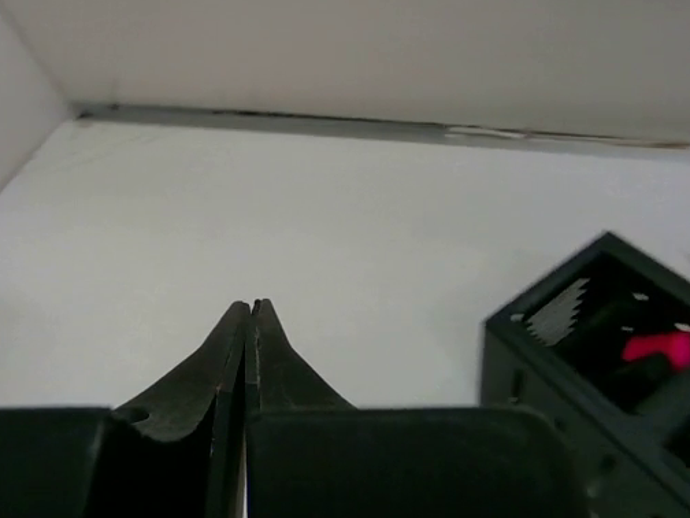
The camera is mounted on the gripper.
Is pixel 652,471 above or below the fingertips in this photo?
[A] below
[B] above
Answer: [A] below
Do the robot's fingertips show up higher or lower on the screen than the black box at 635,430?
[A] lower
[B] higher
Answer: [B] higher
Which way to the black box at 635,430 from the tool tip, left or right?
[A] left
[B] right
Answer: [B] right
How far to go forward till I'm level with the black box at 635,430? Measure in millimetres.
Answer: 16 millimetres
